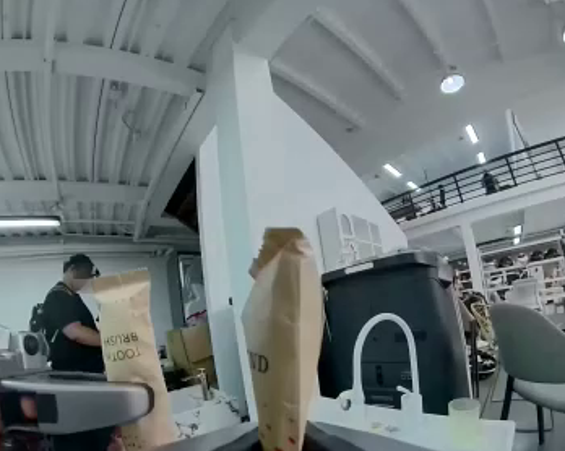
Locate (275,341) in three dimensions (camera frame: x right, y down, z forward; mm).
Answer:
(-2, 34, 67)

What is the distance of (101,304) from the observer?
0.15 m

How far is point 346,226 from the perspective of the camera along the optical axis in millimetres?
2610

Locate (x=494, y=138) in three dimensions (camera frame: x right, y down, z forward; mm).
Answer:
(4691, -2286, 4690)

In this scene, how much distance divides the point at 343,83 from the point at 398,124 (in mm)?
1795

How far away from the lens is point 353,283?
1025mm

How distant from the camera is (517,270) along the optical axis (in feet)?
12.58

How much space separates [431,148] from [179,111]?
6.03 m

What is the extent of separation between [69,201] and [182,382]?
2672 millimetres

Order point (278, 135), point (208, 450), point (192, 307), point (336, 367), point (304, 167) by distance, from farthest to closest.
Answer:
1. point (304, 167)
2. point (192, 307)
3. point (278, 135)
4. point (336, 367)
5. point (208, 450)

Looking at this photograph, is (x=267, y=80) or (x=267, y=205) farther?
(x=267, y=80)

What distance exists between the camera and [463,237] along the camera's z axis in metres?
4.81

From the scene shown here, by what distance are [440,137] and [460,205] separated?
1623 mm

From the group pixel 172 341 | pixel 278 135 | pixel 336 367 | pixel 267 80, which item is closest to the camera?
pixel 336 367

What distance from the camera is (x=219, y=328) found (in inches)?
64.60

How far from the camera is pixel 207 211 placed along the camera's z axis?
1.96m

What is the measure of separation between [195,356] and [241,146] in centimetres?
145.0

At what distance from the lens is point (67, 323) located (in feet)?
4.11

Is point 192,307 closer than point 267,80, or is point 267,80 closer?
point 267,80

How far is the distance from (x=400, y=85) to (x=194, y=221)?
5009 mm

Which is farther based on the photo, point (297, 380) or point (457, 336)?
point (457, 336)

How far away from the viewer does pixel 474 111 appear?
15.126ft

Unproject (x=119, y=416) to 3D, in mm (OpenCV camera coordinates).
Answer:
(-109, 114, 109)
